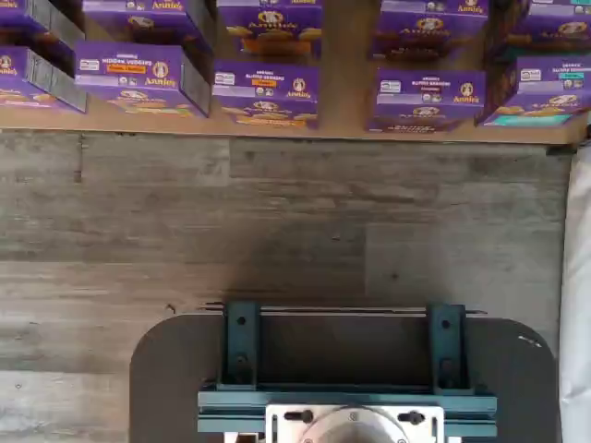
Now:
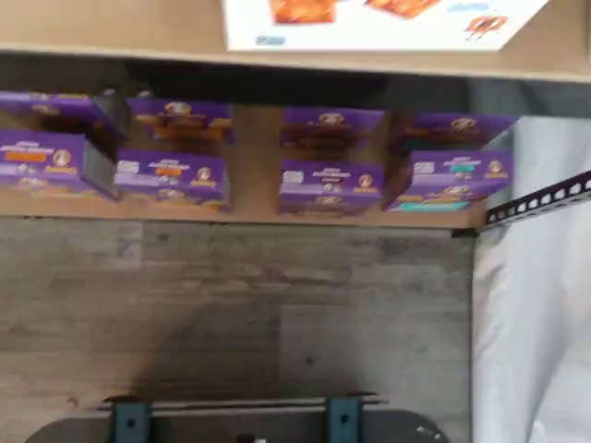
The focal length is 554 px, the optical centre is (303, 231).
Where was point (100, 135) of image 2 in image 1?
[190, 49]
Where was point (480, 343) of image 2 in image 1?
[572, 263]
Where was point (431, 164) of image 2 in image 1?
[538, 71]
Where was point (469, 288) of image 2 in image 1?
[563, 207]
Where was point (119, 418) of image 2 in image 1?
[231, 316]
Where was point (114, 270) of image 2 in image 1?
[204, 187]
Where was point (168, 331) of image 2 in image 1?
[256, 246]
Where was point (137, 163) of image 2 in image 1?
[232, 75]
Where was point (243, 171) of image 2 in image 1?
[330, 85]
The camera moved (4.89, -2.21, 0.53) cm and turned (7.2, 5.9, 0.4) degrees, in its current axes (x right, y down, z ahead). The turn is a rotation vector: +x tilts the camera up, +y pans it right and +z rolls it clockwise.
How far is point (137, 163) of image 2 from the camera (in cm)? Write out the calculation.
In image 1: (232, 75)
Lens distortion: small
With the camera's turn undone = (232, 75) rotated by (-7.2, -5.9, -0.4) degrees = (175, 147)
Disparity in x = 175 − 137 = 38 px
Pixels from centre = 175 − 303 = -128 px
Depth = (focal length × move right − pixels from centre × move ahead) / disparity = (554 × 4.89 − (-128) × 0.53) / 38 = (2709.06 − (-67.84)) / 38 = 2776.9 / 38 = 73.1 cm
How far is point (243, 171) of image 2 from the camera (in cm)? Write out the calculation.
In image 1: (330, 85)
Lens distortion: small
With the camera's turn undone = (330, 85) rotated by (-7.2, -5.9, -0.4) degrees = (272, 157)
Disparity in x = 272 − 243 = 29 px
Pixels from centre = 272 − 303 = -31 px
Depth = (focal length × move right − pixels from centre × move ahead) / disparity = (554 × 4.89 − (-31) × 0.53) / 29 = (2709.06 − (-16.43)) / 29 = 2725.49 / 29 = 94.0 cm
